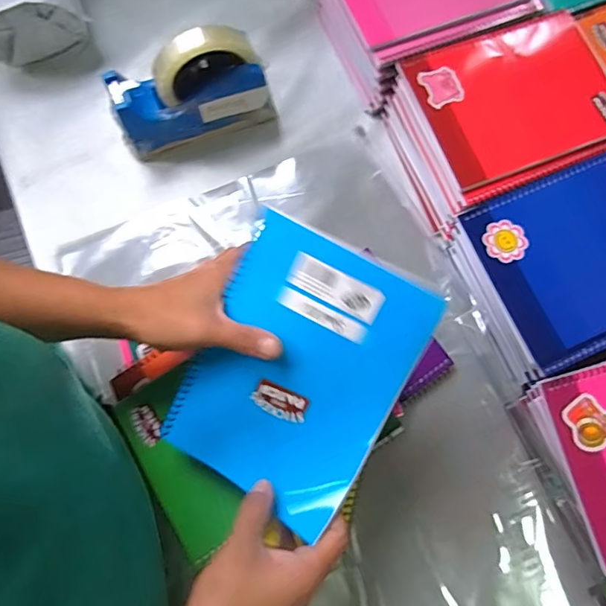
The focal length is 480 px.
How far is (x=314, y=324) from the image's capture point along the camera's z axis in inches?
13.64

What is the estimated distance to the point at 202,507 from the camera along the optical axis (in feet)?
1.358

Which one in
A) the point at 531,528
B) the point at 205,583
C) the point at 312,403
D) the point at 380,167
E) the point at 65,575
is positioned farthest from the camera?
the point at 380,167

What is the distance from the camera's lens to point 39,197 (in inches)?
20.09

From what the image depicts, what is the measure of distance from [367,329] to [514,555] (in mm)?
266

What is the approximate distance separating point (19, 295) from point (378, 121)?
0.390 metres

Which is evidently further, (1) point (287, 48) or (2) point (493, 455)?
(1) point (287, 48)

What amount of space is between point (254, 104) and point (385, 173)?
0.159 metres

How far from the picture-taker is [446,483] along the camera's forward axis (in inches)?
18.19

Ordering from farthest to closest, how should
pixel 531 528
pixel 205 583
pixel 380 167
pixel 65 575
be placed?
pixel 380 167, pixel 531 528, pixel 205 583, pixel 65 575

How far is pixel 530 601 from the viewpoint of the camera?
429mm

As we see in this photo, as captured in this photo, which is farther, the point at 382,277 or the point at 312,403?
the point at 312,403

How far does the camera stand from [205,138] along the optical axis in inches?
20.23

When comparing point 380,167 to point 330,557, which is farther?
point 380,167

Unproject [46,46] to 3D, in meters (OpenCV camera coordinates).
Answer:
(-0.287, -0.289, 0.514)

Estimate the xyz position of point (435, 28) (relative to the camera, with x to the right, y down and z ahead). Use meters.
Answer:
(0.137, -0.285, 0.459)

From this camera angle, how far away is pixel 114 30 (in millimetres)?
542

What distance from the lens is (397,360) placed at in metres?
0.341

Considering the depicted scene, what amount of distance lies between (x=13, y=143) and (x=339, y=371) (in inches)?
17.47

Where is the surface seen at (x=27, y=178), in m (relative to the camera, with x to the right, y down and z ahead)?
(-0.297, -0.137, 0.512)

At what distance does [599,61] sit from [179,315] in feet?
1.574

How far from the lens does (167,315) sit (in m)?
0.337

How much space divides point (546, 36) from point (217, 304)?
0.433 metres
